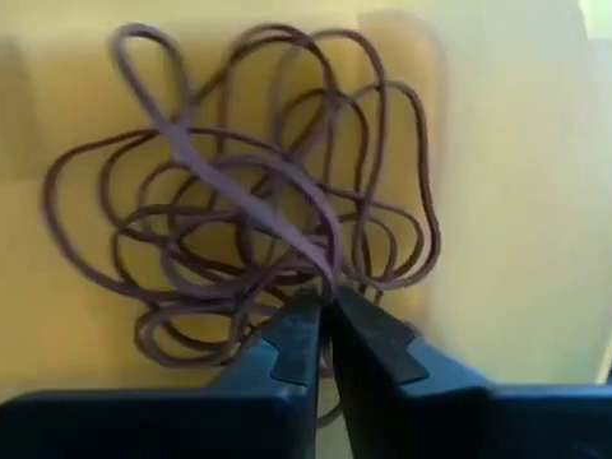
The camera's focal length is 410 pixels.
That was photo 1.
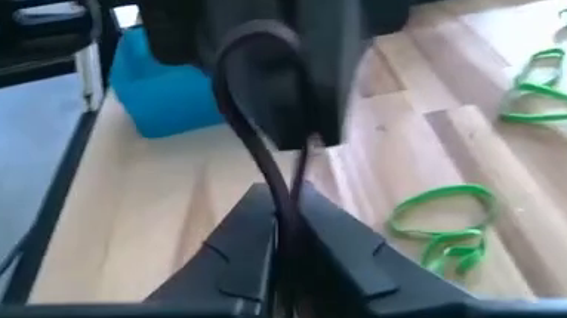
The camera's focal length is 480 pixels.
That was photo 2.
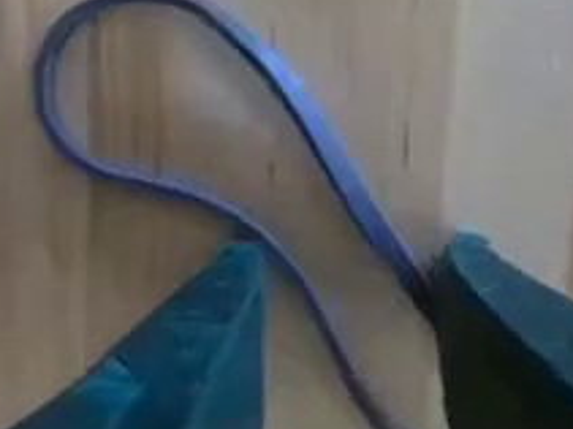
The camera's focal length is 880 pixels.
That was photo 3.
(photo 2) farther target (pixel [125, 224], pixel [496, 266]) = pixel [125, 224]
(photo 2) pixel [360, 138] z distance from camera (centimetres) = 41
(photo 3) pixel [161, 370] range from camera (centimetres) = 7
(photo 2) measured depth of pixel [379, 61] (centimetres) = 50
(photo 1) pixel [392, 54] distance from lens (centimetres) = 11
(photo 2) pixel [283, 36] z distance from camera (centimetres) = 8
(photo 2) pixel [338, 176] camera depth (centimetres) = 38
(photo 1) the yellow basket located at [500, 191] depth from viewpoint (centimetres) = 14
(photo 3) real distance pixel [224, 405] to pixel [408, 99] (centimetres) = 5
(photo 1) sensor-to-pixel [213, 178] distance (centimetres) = 12
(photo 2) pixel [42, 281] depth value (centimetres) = 34
